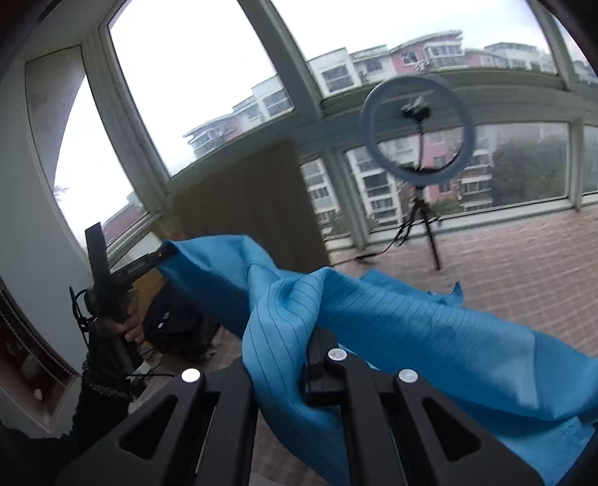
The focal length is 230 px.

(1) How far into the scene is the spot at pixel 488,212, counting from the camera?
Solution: approximately 0.543 meters
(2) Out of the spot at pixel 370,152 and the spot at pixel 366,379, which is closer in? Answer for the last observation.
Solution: the spot at pixel 366,379
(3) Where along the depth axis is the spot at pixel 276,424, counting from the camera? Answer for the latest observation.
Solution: approximately 0.071 meters
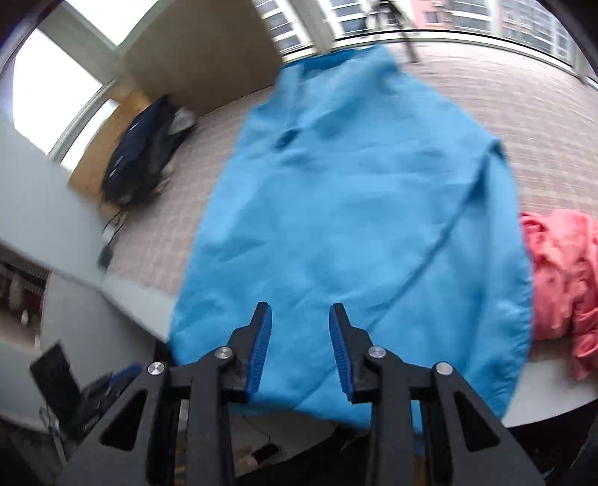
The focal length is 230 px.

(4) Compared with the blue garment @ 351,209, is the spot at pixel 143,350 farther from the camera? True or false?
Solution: true
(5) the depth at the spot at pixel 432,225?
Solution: approximately 0.196 meters
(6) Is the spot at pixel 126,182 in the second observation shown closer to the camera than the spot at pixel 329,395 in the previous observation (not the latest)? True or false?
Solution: false
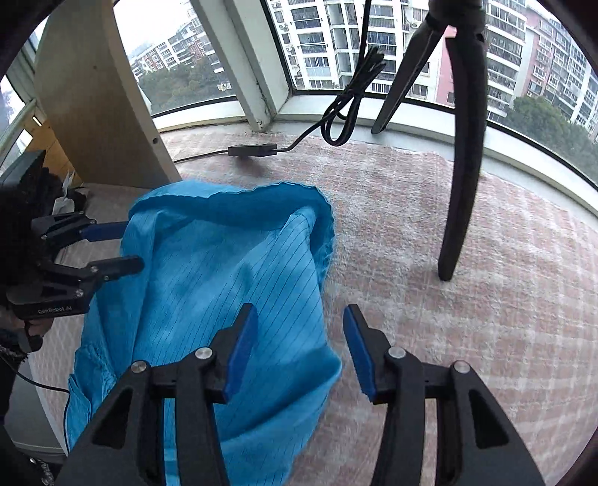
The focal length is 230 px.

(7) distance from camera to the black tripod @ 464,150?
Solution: approximately 0.097 meters
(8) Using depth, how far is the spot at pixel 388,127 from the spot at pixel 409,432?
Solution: approximately 0.282 meters
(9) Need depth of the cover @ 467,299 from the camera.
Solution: approximately 0.148 meters
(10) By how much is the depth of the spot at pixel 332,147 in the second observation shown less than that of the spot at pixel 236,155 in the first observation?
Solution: 0.350 meters
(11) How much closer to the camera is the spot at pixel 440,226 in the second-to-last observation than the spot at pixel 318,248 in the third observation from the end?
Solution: 0.464 meters
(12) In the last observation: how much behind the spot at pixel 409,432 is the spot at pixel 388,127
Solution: approximately 0.188 meters
